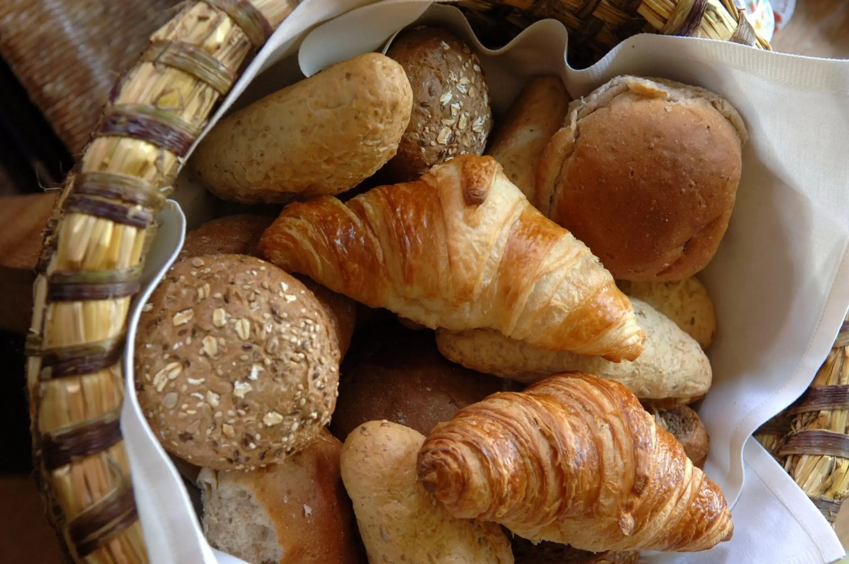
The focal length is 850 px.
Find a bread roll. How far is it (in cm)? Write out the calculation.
Position in the image: (640, 375)
Endpoints: (439, 349), (709, 364)
Size in the image = sqrt((709 - 439)^2 + (364 - 349)^2) = 270 px
True size ≈ 11.8 cm
Distance = focal length * true size / size in the image = 850 * 11.8 / 270 = 37.1 cm
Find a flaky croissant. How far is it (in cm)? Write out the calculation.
Position in the image: (460, 261)
Endpoints: (283, 213), (630, 305)
Size in the image = sqrt((630 - 283)^2 + (305 - 213)^2) = 359 px
True size ≈ 14.5 cm
Distance = focal length * true size / size in the image = 850 * 14.5 / 359 = 34.3 cm
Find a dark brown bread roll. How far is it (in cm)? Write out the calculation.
Position in the image: (645, 177)
Endpoints: (591, 250), (710, 92)
Size in the image = sqrt((710 - 591)^2 + (250 - 92)^2) = 198 px
True size ≈ 8.6 cm
Distance = focal length * true size / size in the image = 850 * 8.6 / 198 = 36.9 cm
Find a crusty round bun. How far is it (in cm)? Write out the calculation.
Position in the image: (235, 362)
Endpoints: (203, 256), (264, 464)
Size in the image = sqrt((264 - 203)^2 + (464 - 256)^2) = 217 px
True size ≈ 7.7 cm
Distance = focal length * true size / size in the image = 850 * 7.7 / 217 = 30.2 cm
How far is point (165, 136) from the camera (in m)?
0.277
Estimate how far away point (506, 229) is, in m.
0.347
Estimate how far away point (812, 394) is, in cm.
38.8
